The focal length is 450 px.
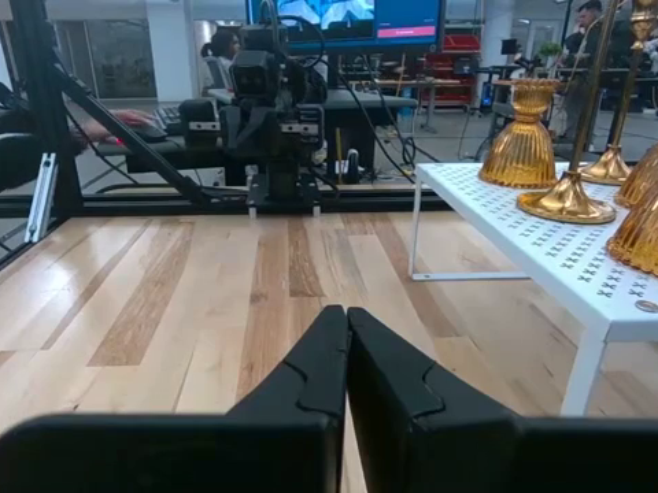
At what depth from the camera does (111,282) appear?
1.633ft

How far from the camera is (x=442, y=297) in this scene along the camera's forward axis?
0.491 meters

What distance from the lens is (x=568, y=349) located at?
409mm

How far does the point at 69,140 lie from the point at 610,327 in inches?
28.47

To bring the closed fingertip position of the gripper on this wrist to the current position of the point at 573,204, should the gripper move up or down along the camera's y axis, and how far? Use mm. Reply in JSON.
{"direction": "up", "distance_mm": 49}

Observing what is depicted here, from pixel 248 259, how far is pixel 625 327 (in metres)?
0.434

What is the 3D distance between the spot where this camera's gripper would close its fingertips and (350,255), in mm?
476

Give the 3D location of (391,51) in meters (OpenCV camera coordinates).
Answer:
(0.138, -0.438, 1.016)

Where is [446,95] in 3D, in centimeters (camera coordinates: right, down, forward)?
(106.7, -138.9, 418.5)

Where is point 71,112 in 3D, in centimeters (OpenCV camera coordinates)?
(-40.6, -21.1, 68.3)

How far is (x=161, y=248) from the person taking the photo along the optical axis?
59.3cm

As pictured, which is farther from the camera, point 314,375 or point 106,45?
point 106,45

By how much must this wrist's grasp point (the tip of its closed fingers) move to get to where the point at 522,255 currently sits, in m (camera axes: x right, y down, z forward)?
(0.111, -0.014, 0.164)

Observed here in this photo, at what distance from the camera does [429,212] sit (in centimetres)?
74.7

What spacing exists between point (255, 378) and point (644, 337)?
26.0 cm

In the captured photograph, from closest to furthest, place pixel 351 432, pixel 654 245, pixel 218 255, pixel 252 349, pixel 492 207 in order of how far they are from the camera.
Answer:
1. pixel 654 245
2. pixel 351 432
3. pixel 492 207
4. pixel 252 349
5. pixel 218 255

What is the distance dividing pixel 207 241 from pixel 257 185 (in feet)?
0.572

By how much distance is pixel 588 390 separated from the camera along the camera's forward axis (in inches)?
8.70

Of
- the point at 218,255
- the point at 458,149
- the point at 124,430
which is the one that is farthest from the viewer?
the point at 458,149

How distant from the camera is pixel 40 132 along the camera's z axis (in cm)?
64.6

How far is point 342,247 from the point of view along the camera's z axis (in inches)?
24.16

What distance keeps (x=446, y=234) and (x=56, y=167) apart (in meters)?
0.597

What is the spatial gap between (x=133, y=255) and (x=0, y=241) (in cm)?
19.5

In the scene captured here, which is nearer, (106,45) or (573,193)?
(573,193)

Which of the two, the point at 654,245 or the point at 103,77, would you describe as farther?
the point at 103,77

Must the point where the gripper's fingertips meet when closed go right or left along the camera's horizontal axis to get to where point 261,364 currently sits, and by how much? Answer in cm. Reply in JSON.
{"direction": "left", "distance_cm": 6.2}

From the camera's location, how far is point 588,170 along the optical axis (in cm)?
43.2
